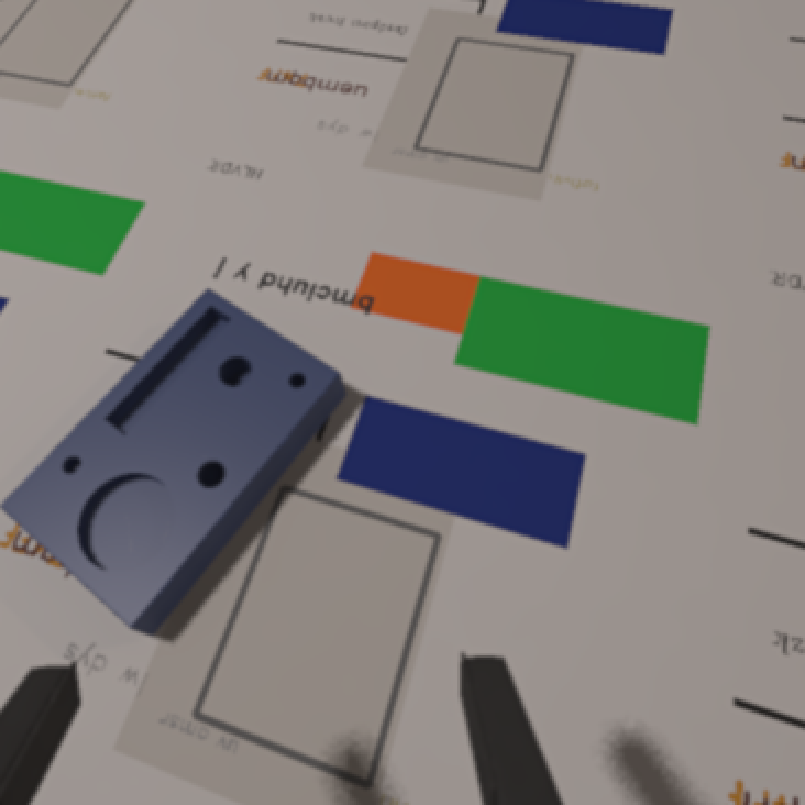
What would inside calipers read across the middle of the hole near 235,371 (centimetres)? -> around 1.1 centimeters
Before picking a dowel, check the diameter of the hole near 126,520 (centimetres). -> around 3.0 centimeters
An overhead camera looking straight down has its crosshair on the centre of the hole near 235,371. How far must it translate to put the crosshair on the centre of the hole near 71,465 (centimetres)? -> around 5.8 centimeters
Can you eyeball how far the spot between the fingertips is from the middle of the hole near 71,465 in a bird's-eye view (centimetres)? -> around 10.4 centimeters
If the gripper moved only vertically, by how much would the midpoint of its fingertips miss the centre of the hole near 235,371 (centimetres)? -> around 10.1 centimeters
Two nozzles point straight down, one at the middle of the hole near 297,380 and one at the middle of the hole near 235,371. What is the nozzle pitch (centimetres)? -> around 2.1 centimeters
